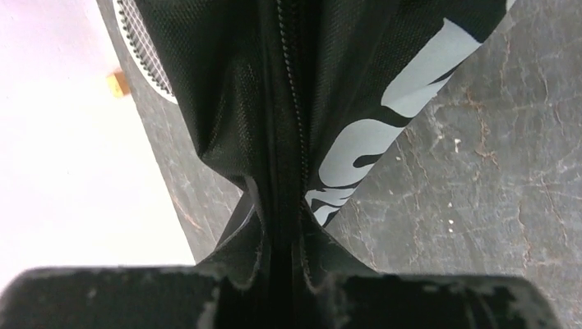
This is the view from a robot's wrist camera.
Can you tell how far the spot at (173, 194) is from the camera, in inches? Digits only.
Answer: 20.8
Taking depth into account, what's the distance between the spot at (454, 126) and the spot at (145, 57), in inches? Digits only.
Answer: 13.3
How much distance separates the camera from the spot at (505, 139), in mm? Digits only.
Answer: 196
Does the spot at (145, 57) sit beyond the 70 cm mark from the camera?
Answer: no
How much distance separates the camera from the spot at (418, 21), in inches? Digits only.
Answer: 3.1
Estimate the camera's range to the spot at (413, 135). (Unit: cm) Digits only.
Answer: 23.1
